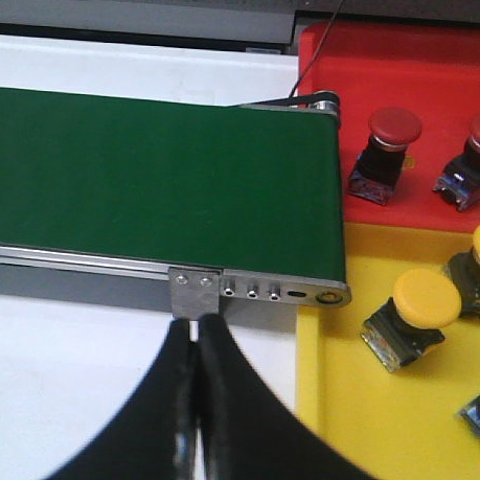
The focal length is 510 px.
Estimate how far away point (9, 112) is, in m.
0.406
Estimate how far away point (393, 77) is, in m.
0.527
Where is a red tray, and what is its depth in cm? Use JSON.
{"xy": [450, 74], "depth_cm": 52.4}
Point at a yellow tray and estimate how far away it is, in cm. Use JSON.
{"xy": [394, 423], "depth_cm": 32.5}
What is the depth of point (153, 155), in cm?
37.7
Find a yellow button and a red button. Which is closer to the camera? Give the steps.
Yellow button: at (427, 297), depth ≈ 29.5 cm
Red button: at (394, 124), depth ≈ 37.8 cm
Comparison: 29.5 < 37.8
Closer: yellow button
